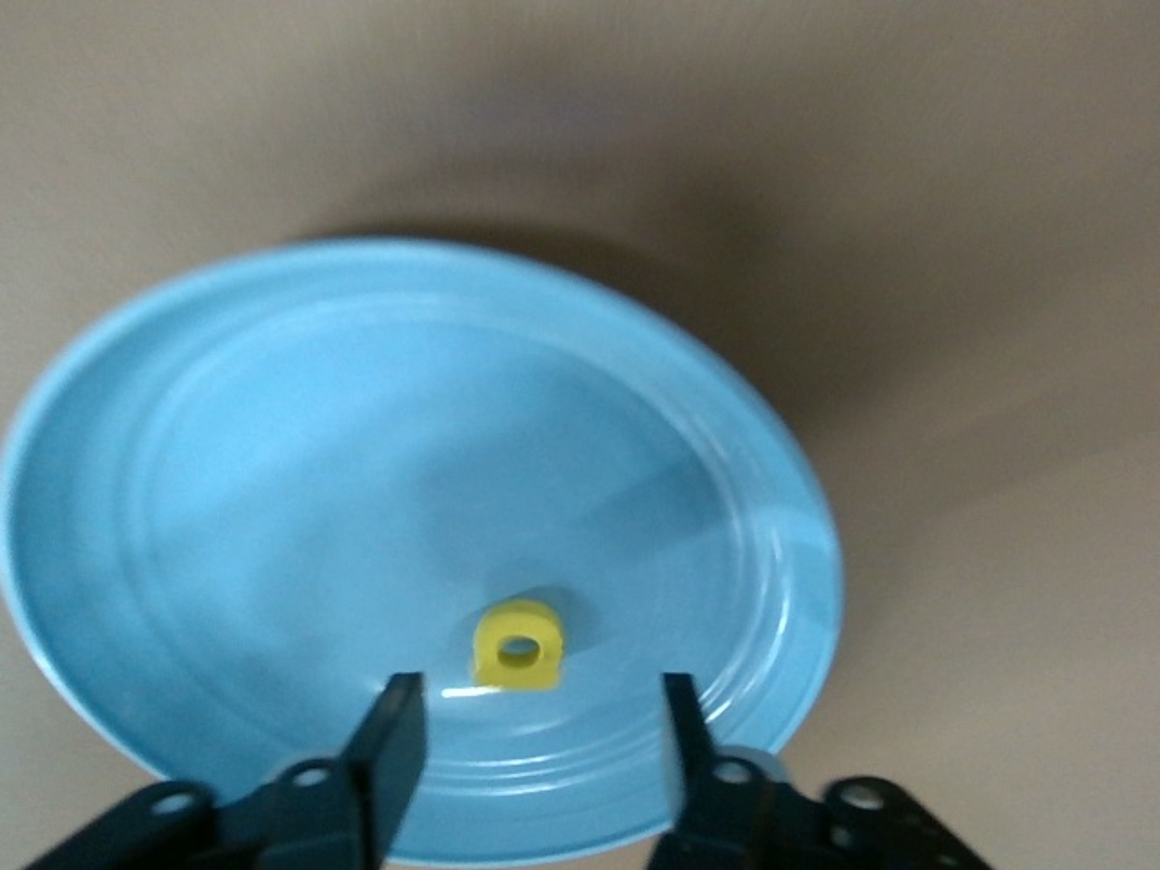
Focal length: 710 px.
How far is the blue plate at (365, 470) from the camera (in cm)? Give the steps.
Real size ≈ 18.7 cm
Opposite edges: (23, 405), (819, 687)
Size in the image = sqrt((819 - 23)^2 + (687 - 405)^2) = 844 px
Depth = focal length * real size / size in the image = 710 * 18.7 / 844 = 15.7 cm
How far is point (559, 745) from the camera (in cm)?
21.2
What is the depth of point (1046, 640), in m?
0.204
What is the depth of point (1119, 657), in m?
0.208
